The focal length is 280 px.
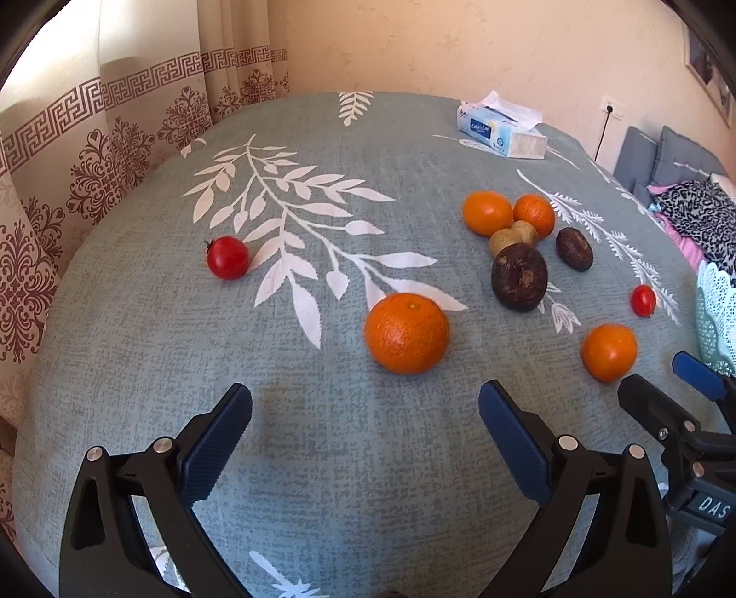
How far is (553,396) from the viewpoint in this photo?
122mm

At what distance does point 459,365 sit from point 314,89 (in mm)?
1156

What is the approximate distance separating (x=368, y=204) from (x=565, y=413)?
20.9 centimetres

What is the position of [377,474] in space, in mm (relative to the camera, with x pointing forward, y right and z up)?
(102, 5, -71)

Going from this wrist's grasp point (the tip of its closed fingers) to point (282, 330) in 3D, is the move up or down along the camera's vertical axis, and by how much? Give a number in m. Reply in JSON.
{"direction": "up", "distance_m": 0.020}

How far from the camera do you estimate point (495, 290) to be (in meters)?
0.160

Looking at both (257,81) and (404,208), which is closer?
(404,208)

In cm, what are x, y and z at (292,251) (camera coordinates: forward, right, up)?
(18.9, -5.0, 3.6)

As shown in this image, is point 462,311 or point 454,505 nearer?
point 454,505

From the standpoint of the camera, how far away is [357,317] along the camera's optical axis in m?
0.155

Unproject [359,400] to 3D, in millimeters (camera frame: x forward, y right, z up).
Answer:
(124, -3, -44)

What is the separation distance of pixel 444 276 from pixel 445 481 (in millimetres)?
123

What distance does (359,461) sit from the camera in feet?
0.347

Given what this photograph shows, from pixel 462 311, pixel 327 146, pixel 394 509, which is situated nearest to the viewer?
pixel 394 509

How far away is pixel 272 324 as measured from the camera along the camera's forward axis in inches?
5.92

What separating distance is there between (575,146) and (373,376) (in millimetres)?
641

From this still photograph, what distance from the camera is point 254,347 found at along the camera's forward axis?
140mm

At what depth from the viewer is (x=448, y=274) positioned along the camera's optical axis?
0.586 feet

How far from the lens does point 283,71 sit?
754mm

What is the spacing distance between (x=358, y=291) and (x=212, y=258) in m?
0.094

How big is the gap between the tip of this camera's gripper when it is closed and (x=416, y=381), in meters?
0.025

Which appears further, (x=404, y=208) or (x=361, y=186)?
(x=361, y=186)

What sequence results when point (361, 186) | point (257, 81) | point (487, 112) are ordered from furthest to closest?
point (257, 81) → point (487, 112) → point (361, 186)

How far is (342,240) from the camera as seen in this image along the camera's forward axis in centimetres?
19.7

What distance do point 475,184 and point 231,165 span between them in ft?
0.880

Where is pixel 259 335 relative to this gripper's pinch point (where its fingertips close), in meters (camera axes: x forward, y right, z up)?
(0.014, -0.057, 0.018)

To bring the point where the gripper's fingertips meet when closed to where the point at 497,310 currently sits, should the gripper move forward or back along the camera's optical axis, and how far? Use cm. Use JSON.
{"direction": "forward", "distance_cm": 3.1}
